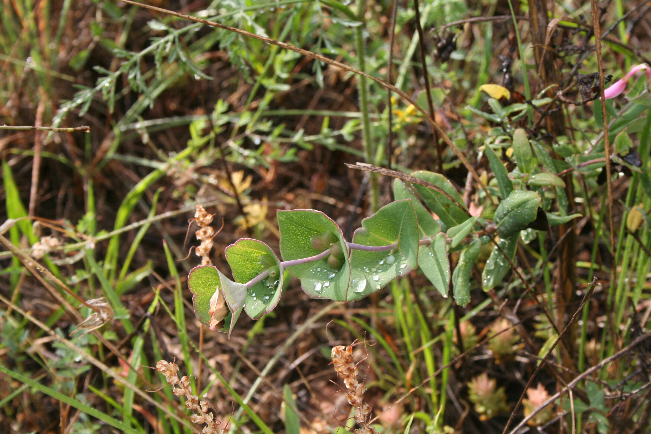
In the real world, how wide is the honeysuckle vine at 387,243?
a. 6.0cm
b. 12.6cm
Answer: a
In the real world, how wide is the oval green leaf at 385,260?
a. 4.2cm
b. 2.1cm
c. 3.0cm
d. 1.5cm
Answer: a
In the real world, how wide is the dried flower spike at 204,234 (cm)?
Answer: 1.3cm.
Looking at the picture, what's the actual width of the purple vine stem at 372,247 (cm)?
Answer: 0.3cm.
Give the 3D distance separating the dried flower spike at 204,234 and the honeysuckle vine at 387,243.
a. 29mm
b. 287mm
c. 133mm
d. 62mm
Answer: c
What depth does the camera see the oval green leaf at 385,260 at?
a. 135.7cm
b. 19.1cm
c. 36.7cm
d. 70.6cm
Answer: c
